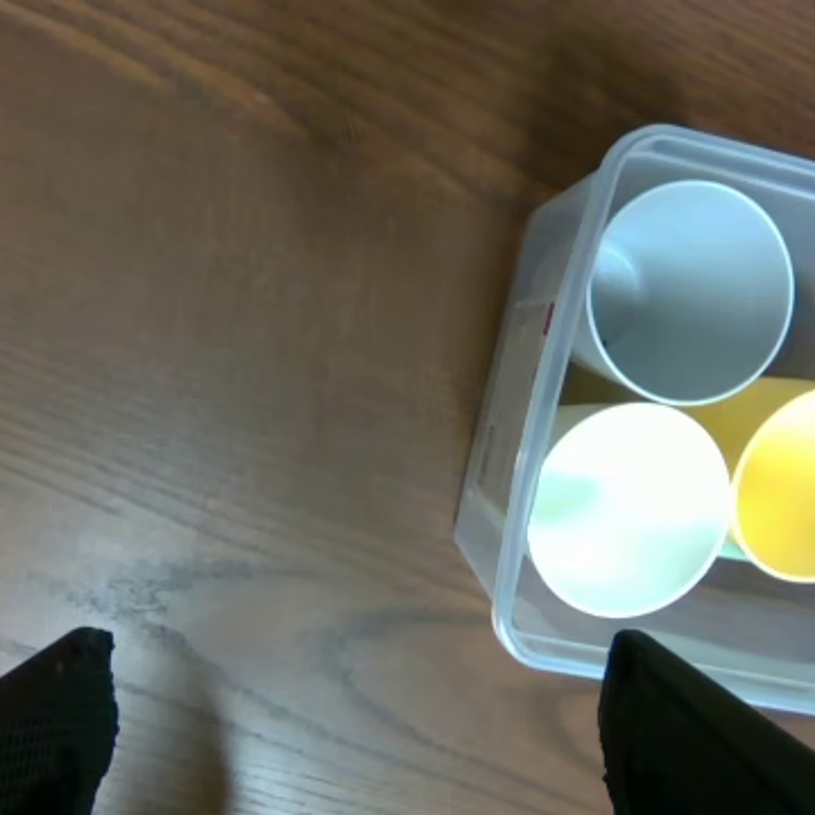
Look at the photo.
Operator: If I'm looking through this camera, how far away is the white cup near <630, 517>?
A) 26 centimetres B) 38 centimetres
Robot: A)
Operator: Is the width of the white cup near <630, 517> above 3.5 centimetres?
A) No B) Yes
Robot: B)
